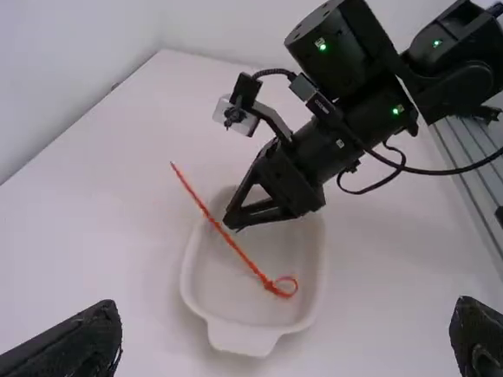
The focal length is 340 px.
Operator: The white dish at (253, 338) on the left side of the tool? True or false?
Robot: true
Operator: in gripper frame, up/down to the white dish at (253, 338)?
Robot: To bring the jaws onto the white dish at (253, 338) vertically in the wrist view, the gripper should travel 0.167 meters down.
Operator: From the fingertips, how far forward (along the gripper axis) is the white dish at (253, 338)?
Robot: The axial distance from the jaws to the white dish at (253, 338) is 0.136 meters.
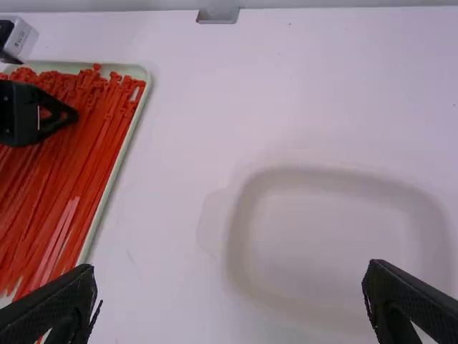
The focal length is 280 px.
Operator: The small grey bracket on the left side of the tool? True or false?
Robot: true
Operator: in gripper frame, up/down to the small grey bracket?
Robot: To bring the jaws onto the small grey bracket vertically in the wrist view, the gripper should travel 0.107 meters up.
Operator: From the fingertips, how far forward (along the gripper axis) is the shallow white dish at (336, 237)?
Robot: The axial distance from the jaws to the shallow white dish is 0.149 meters.
